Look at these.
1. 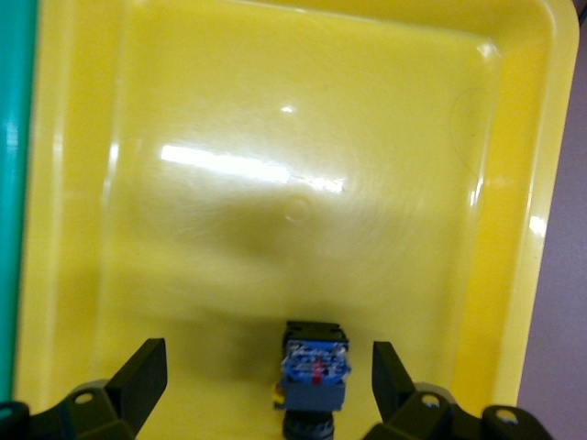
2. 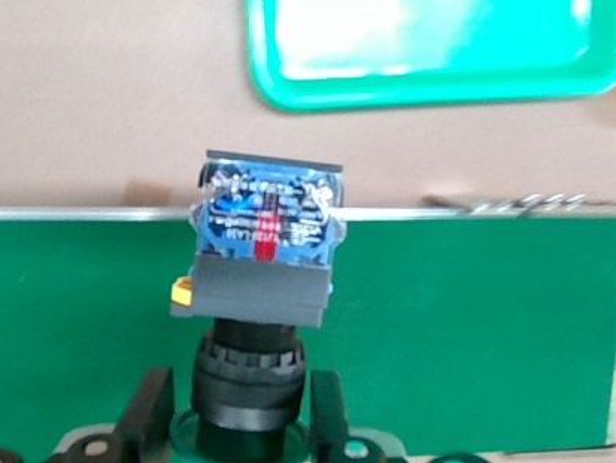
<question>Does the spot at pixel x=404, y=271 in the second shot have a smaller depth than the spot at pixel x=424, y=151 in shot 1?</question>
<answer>no</answer>
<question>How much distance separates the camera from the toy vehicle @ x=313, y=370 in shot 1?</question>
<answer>18.5 centimetres</answer>
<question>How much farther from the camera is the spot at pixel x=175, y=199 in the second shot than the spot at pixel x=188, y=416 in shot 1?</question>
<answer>16.8 centimetres</answer>
